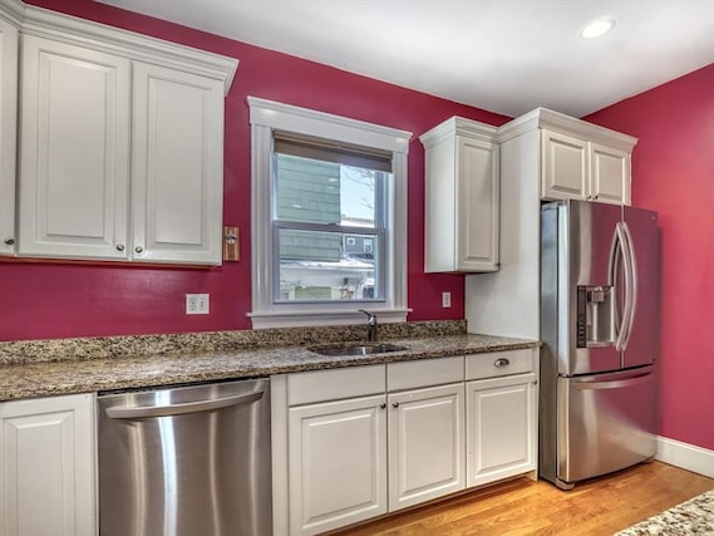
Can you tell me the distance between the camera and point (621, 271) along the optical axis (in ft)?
8.93

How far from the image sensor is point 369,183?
9.68 ft

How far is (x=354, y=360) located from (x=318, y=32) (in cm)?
182

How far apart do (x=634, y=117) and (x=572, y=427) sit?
2343 mm

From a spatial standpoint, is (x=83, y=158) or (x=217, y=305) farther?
(x=217, y=305)

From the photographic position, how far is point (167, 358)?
204cm

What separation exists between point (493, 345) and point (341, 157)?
1514 millimetres

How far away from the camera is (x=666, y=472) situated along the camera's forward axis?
2.83 meters

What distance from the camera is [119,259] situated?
71.9 inches

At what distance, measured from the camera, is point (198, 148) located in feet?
6.50

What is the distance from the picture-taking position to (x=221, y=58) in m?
2.02

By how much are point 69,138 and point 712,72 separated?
3.76m

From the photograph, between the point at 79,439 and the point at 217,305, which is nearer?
the point at 79,439

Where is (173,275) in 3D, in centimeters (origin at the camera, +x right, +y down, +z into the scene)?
(-98, 4, 222)

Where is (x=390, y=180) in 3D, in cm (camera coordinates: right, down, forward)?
(24, -61, 294)

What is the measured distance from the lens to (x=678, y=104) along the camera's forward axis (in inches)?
117

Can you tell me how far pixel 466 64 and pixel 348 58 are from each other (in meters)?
0.77

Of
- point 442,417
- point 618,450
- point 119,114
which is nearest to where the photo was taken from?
point 119,114

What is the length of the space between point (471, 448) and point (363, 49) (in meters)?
2.43

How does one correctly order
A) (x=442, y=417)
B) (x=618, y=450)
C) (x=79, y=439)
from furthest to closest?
(x=618, y=450) → (x=442, y=417) → (x=79, y=439)

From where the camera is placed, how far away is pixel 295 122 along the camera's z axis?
2.56 meters

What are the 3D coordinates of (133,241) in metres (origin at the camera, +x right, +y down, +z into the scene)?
(-1.00, -0.12, 1.85)
